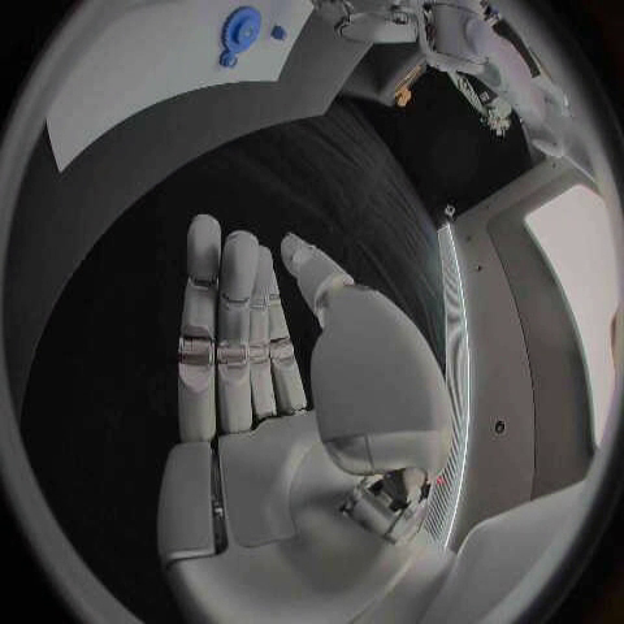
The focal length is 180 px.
How far from the camera would you say the point at (425, 261) is? Roughly is fine.
Roughly 1577 mm.

Is the point at (355, 212) nearer the camera than the point at (252, 173), or is it the reverse?
That would be the point at (252, 173).

Estimate depth: the point at (356, 186). Roughly is fine.
The depth is 1100 mm.

What depth would a depth sensor at the camera report for the point at (187, 143)? Roughly is fine.
Somewhere near 204 mm.

What's the depth to the point at (260, 190)? Roughly is fine.
The camera is 690 mm from the point at (260, 190).

What distance separates the point at (252, 173) from the point at (356, 186)? Roughly is fine.
Just about 762 mm.

